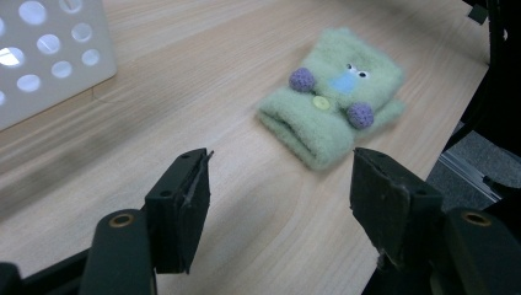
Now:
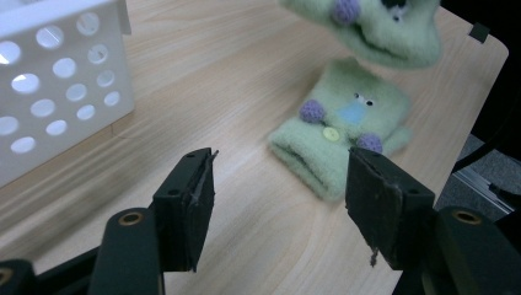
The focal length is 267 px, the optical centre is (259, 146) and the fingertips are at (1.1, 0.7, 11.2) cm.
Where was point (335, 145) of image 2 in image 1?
[324, 114]
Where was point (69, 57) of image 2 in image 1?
[37, 1]
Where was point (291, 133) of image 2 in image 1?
[280, 100]
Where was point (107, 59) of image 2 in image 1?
[83, 10]
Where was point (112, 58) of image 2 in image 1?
[89, 9]
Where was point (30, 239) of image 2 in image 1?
[1, 197]
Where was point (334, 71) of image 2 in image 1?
[327, 41]
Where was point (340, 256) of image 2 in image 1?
[327, 225]
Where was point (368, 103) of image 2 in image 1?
[360, 75]
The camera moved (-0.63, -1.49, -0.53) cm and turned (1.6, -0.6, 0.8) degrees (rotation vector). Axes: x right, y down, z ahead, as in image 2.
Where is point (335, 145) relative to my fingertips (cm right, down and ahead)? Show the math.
In image 1: (324, 114)
Lens distortion: small
Without the rotation = (324, 114) rotated by (-1.6, 0.6, -0.8) degrees = (326, 121)
Disparity in y = 121 − 145 = -24 px
Pixels from centre = 121 − 146 = -25 px
Depth = (focal length × move down − pixels from centre × move ahead) / disparity = (267 × (-1.49) − (-25) × (-0.53)) / (-24) = (-397.83 − 13.25) / (-24) = -411.08 / (-24) = 17.1 cm
Right of the camera = (x − centre x) × depth / focal length = (335 − 259) × 17.1 / 267 = 4.9 cm
Down from the camera = (y − centre y) × depth / focal length = (145 − 146) × 17.1 / 267 = -0.1 cm
From the fingertips = (right, down, depth) − fingertips = (4.9, -0.1, 17.1) − (1.1, 0.7, 11.2) = (3.8, -0.8, 5.9) cm
Between the fingers? no
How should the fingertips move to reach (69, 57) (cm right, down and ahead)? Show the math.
In image 1: (37, 1)
Lens distortion: small
Without the rotation = (37, 1) rotated by (-1.6, 0.6, -0.8) degrees = (43, 15)
Disparity in y = 15 − 57 = -42 px
Pixels from centre = 15 − 146 = -131 px
Depth = (focal length × move down − pixels from centre × move ahead) / disparity = (267 × (-1.49) − (-131) × (-0.53)) / (-42) = (-397.83 − 69.43) / (-42) = -467.26 / (-42) = 11.1 cm
Right of the camera = (x − centre x) × depth / focal length = (69 − 259) × 11.1 / 267 = -7.9 cm
Down from the camera = (y − centre y) × depth / focal length = (57 − 146) × 11.1 / 267 = -3.7 cm
From the fingertips = (right, down, depth) − fingertips = (-7.9, -3.7, 11.1) − (1.1, 0.7, 11.2) = (-9.0, -4.4, -0.1) cm
Between the fingers? no
